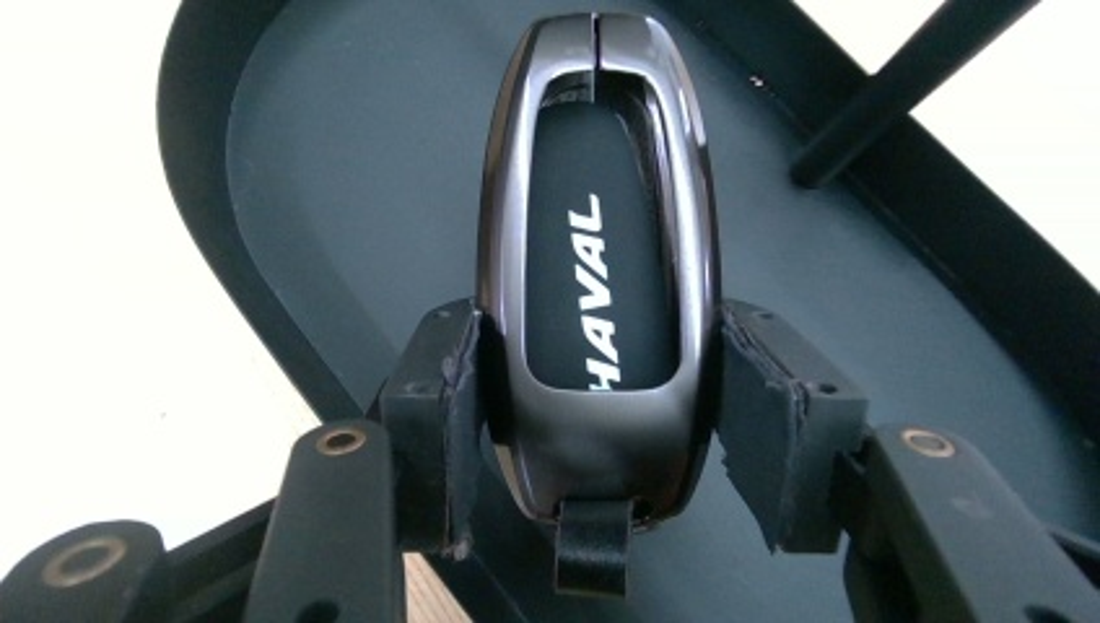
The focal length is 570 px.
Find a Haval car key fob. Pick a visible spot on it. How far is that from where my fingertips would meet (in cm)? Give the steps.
Where the fingertips would meet: pixel (593, 344), depth: about 11.2 cm
Haval car key fob: pixel (597, 253), depth: about 9.1 cm
Forward = object depth - fingertip depth = 9.1 - 11.2 = -2.1 cm
Right of the fingertips: about -0.1 cm
Down from the fingertips: about -1.6 cm
Straight-line distance = sqrt(forward^2 + right^2 + down^2) = sqrt((-2.1)^2 + (-0.1)^2 + (-1.6)^2) = 2.6 cm
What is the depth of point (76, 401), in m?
0.153
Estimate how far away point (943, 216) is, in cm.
14.7
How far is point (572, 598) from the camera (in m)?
0.143
